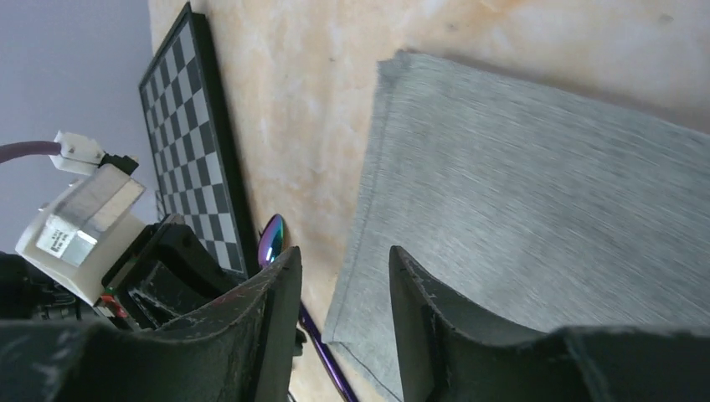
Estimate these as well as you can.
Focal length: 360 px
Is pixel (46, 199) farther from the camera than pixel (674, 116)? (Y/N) Y
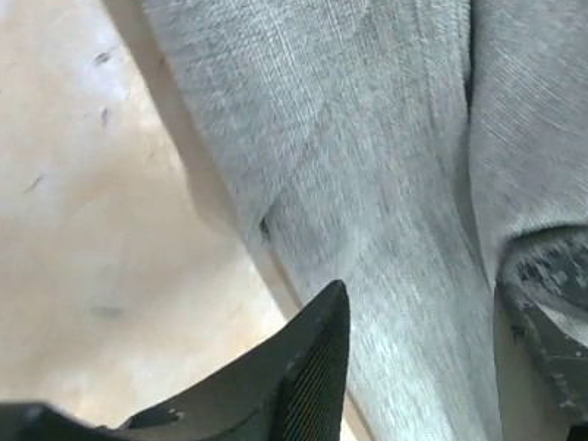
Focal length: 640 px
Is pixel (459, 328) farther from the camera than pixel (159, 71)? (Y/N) Y
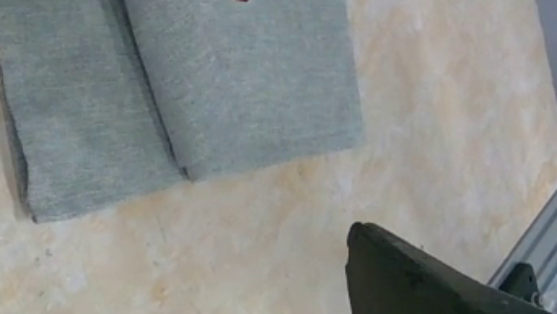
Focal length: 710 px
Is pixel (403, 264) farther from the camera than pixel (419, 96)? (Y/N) N
